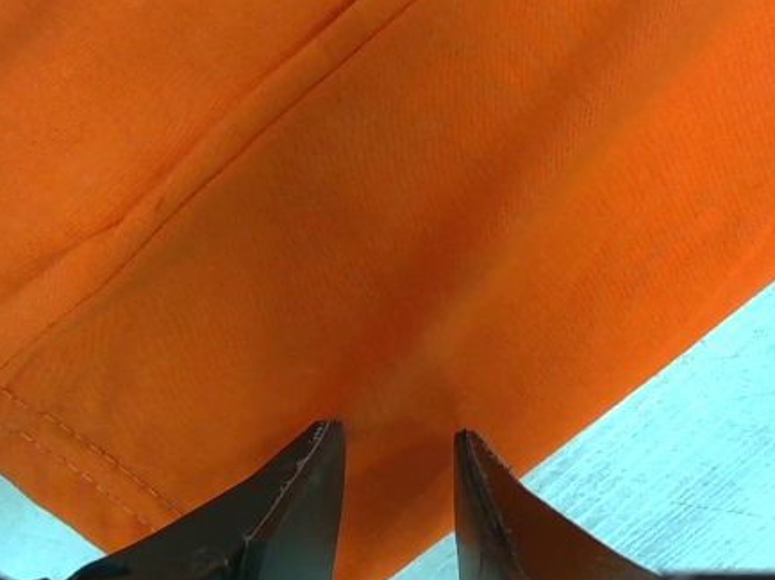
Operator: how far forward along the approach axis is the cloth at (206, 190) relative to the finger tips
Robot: Around 0.026 metres
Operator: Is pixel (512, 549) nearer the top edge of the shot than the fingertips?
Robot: No
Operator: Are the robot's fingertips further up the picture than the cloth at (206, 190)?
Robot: No
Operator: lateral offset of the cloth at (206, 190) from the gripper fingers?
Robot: 0.035 metres to the left
